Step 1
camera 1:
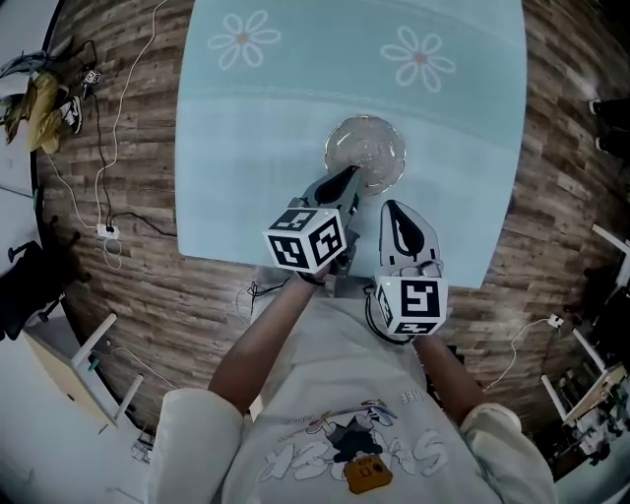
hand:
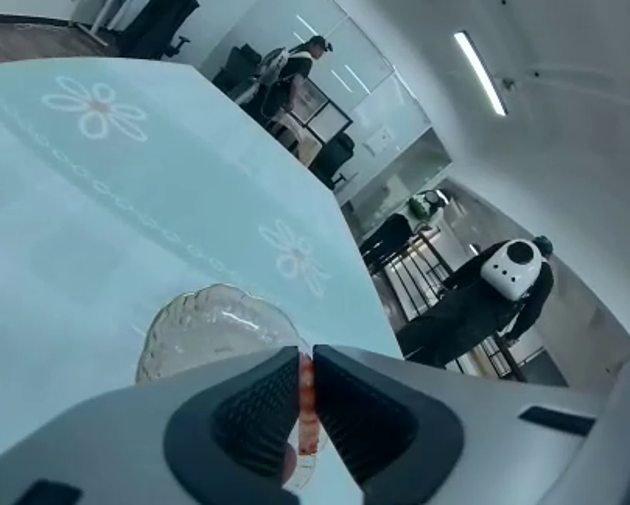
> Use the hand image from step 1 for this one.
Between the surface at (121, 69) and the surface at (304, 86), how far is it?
108.4 inches
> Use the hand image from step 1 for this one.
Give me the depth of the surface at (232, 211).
12.8 inches
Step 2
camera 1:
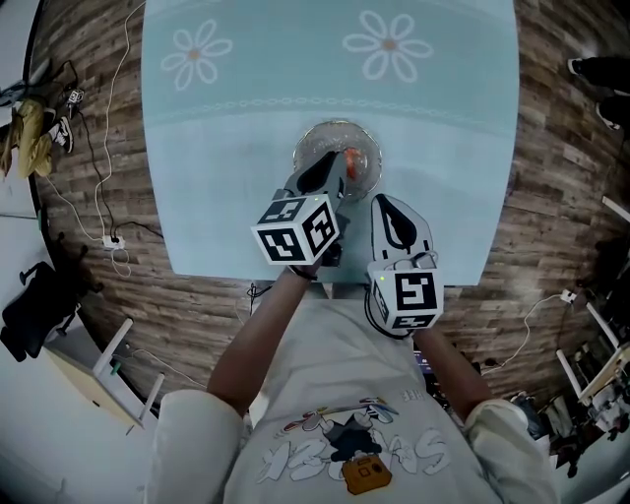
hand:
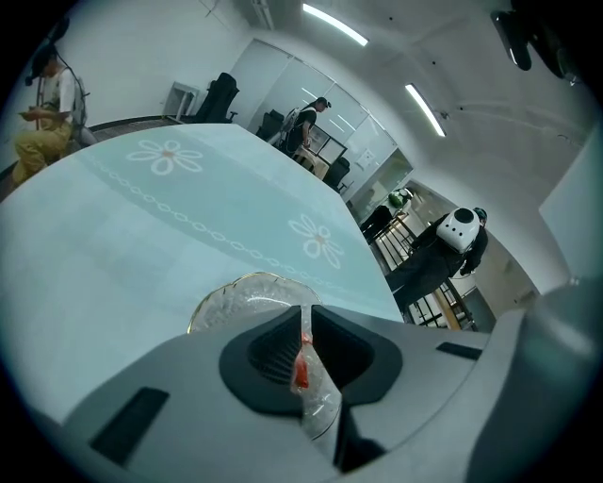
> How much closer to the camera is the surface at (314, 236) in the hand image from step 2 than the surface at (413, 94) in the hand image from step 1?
112.9 inches
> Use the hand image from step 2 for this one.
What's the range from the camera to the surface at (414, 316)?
78.1 inches
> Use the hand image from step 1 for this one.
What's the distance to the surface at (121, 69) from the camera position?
11.6 inches
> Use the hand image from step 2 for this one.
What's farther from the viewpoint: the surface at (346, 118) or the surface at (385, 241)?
the surface at (385, 241)
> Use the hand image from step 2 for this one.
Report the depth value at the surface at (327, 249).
12.7 inches
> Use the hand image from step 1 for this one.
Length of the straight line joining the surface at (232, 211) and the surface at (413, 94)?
163.8 inches
